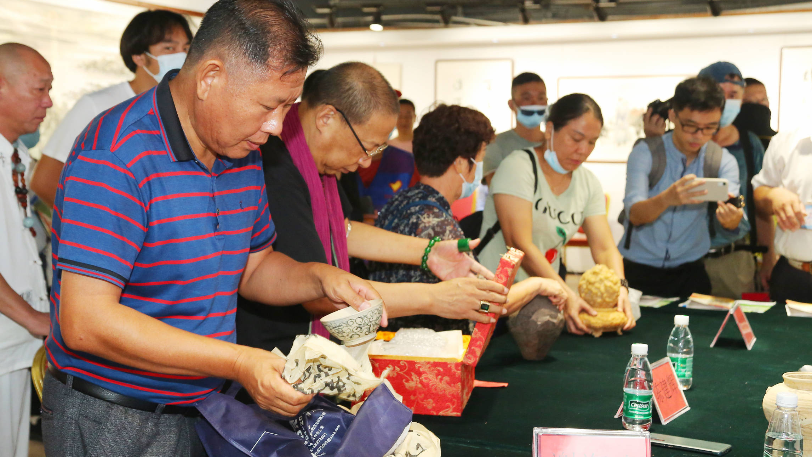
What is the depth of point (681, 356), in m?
2.318
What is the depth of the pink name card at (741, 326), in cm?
283.0
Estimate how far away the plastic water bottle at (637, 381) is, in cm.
185.6
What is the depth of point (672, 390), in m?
1.994
